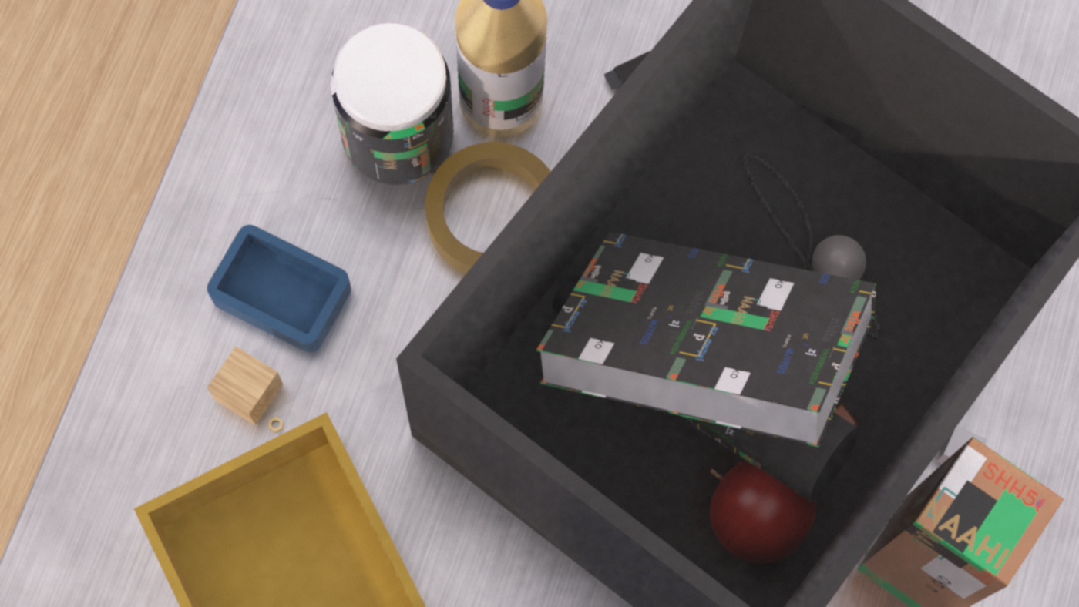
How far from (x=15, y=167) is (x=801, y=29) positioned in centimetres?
120.4

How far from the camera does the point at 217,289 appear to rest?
1.373 m

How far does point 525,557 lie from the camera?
1342 mm

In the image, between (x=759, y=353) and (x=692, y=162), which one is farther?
(x=692, y=162)

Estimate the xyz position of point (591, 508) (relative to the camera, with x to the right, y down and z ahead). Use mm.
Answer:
(32, 125, 1133)

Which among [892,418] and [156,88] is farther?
[156,88]

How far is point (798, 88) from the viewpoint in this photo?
4.667ft

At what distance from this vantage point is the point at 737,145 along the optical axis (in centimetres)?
143.4

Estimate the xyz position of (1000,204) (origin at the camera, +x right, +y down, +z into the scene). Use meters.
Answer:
(0.336, -0.072, 1.358)

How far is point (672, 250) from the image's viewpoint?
1308mm

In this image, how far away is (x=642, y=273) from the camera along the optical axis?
4.238 ft

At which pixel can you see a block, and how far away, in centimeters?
(245, 385), 133.6 centimeters

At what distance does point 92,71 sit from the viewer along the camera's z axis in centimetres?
226.4

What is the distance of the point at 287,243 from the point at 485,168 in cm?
16.3

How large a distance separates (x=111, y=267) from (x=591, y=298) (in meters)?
1.065

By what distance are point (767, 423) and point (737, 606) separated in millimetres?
137

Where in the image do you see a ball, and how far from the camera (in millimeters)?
[839,257], 1368 millimeters

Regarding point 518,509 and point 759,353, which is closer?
point 759,353

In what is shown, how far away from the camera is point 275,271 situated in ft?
4.582
